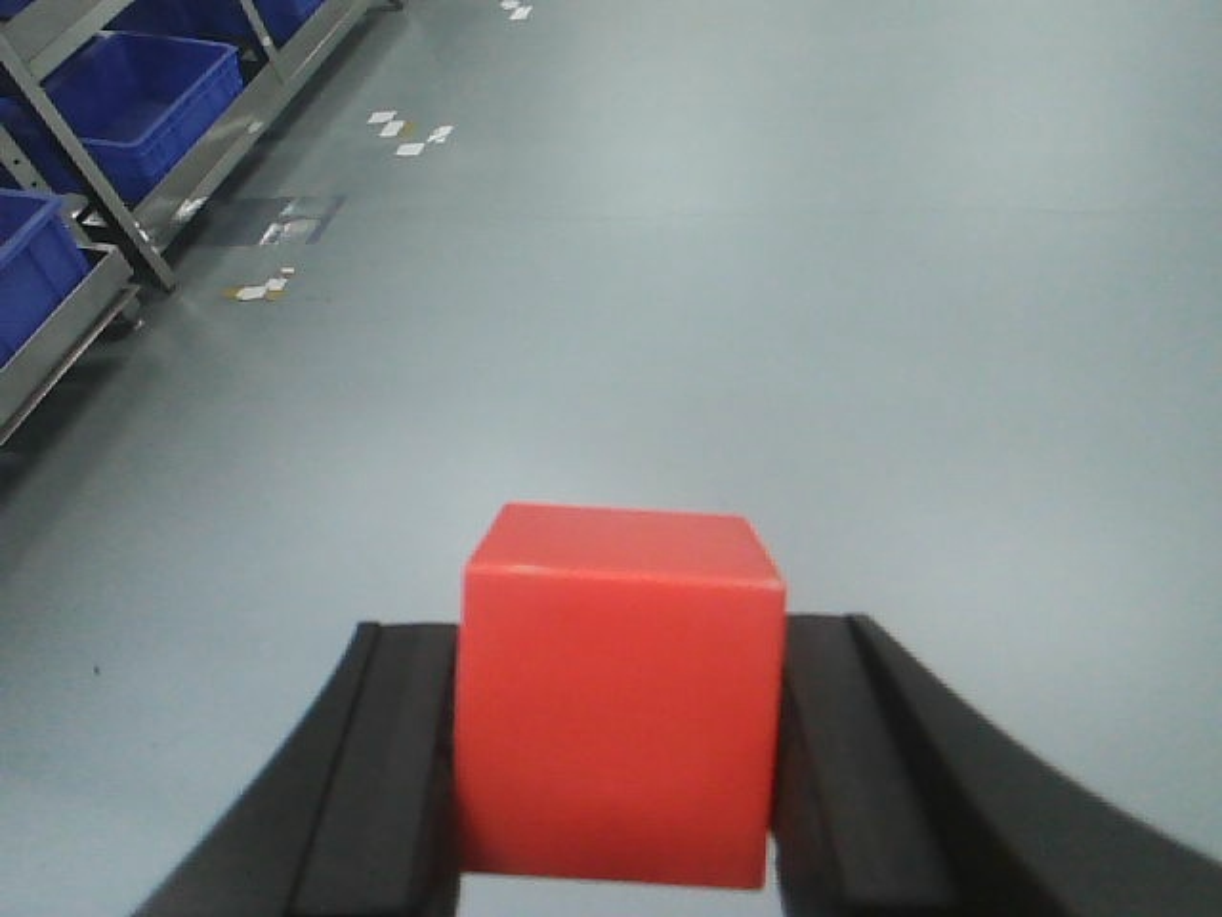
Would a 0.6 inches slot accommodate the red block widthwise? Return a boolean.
False

